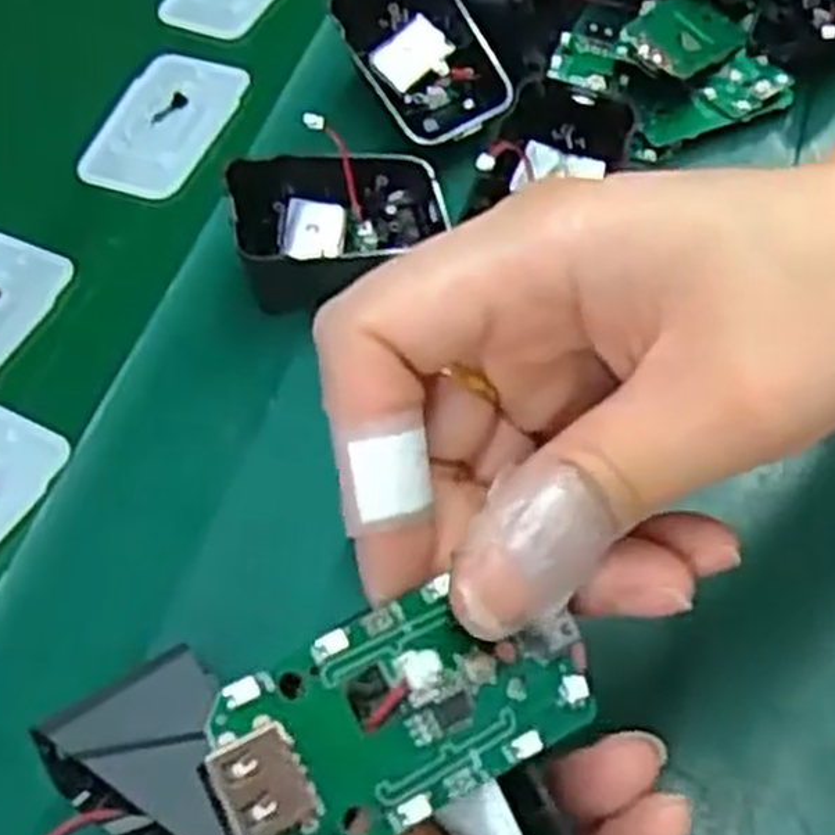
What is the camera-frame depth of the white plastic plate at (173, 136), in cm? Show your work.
Opposite edges: (209, 62), (115, 192)
True size across the line of sight: about 6.2 cm
Size in the image = sqrt((209 - 115)^2 + (192 - 62)^2) = 160 px
Focal length: about 1110 px
Distance = focal length * true size / size in the image = 1110 * 6.2 / 160 = 43.0 cm
